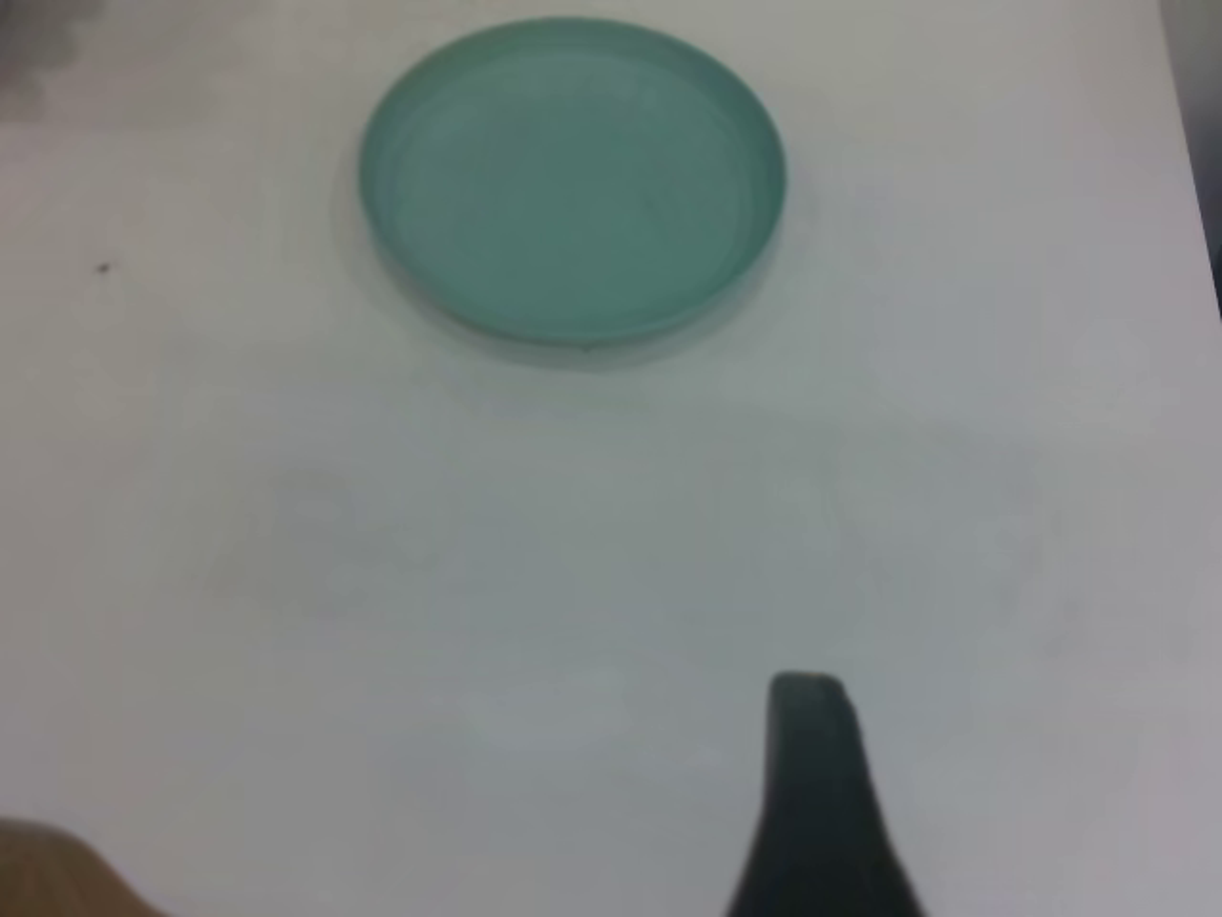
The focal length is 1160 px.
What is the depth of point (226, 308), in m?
0.526
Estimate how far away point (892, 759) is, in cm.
43.2
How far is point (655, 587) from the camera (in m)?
0.464
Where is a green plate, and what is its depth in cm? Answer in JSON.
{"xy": [575, 176], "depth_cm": 56.6}
